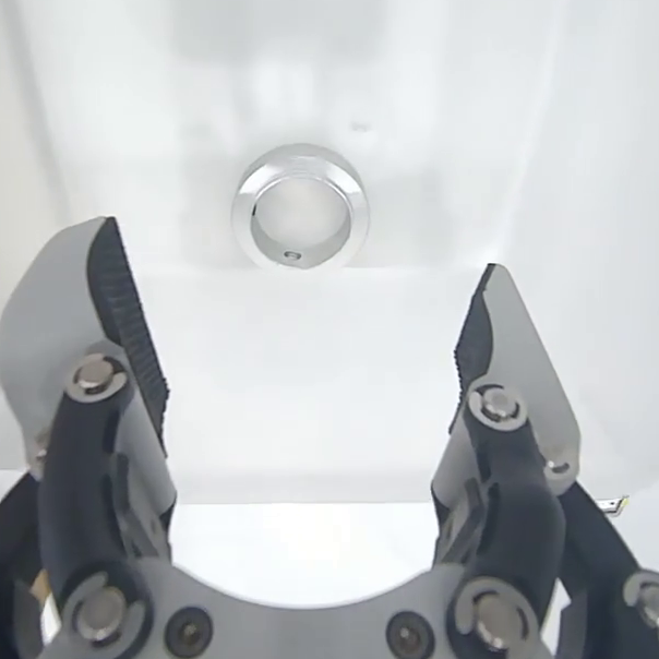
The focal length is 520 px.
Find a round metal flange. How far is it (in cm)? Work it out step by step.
Pixel: (322, 228)
Opposite edges: (232, 207), (368, 207)
Apparent size = 368 - 232 = 136 px
Actual size: about 4.8 cm
Depth = focal length * actual size / apparent size = 520 * 4.8 / 136 = 18.4 cm
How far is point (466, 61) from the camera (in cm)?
17.3
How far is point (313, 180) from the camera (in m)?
0.185
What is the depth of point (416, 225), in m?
0.205
